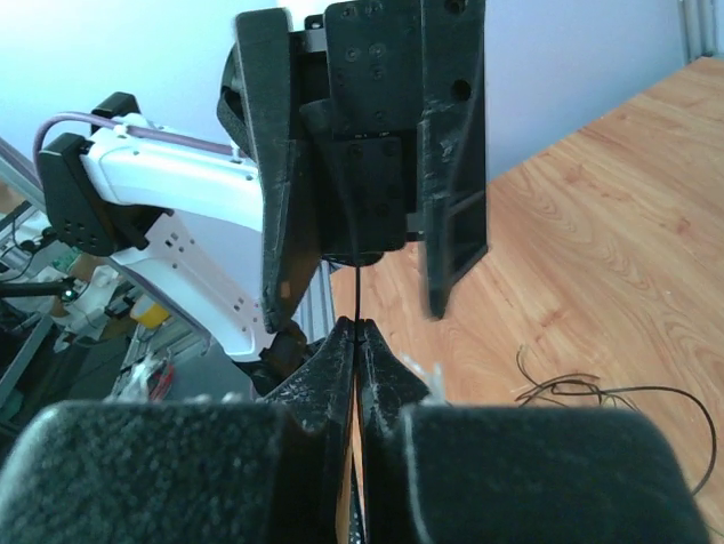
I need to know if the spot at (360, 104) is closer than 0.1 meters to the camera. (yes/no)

no

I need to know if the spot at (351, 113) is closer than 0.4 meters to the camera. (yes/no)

yes

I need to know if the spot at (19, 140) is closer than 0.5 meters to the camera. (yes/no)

no

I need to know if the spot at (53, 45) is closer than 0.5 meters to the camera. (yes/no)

no

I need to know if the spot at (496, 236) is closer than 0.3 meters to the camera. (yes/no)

no

